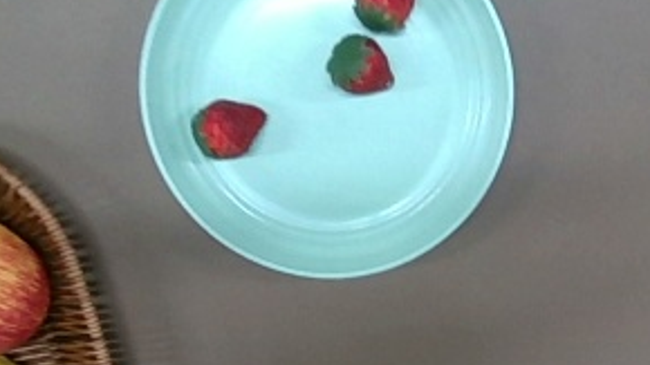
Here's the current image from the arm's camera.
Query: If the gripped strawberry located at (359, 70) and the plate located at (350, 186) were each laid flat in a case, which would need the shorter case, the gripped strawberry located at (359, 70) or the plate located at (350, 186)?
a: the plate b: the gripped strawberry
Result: b
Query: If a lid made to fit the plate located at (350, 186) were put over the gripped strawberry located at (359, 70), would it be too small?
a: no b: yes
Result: a
